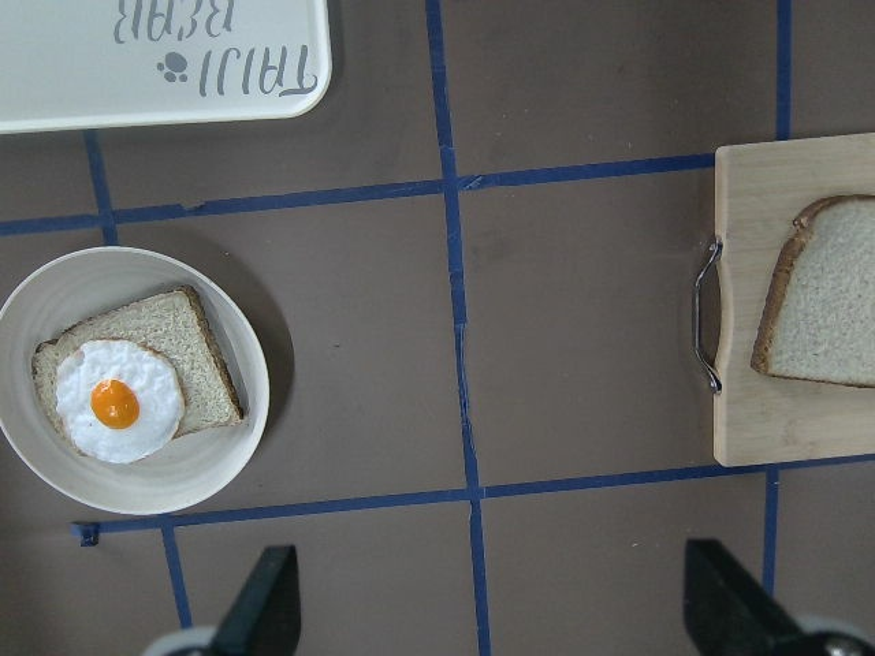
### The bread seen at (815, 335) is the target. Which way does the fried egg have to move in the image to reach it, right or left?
right

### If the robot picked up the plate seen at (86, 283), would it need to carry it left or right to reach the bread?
right

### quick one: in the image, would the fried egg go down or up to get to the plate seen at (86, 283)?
up

